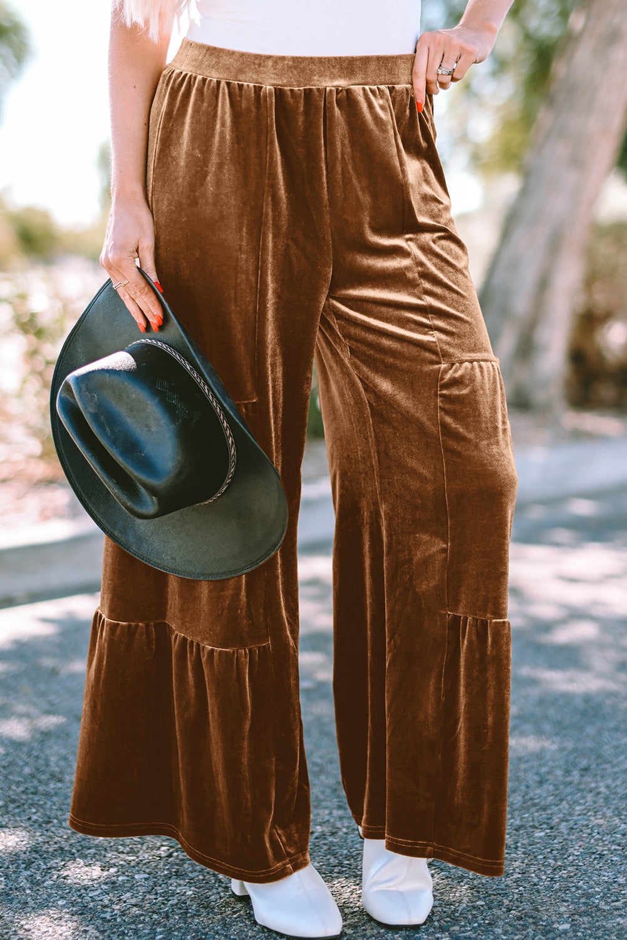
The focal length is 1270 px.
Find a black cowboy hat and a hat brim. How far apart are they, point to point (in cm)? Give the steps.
Black cowboy hat: at (163, 445), depth ≈ 146.9 cm
Hat brim: at (188, 527), depth ≈ 157.5 cm
Gap across the image ≈ 10.1 cm
Depth gap = 157.5 − 146.9 = 10.6 cm
Total distance = √(gap across the image² + depth gap²) = √(10.1² + 10.6²) = 14.6 cm
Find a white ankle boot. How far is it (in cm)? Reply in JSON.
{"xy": [395, 885], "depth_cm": 161.8}
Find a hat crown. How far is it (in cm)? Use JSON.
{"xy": [148, 428], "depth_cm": 147.1}
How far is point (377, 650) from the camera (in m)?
1.637
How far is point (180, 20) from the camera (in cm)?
156.6
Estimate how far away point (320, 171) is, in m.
1.521
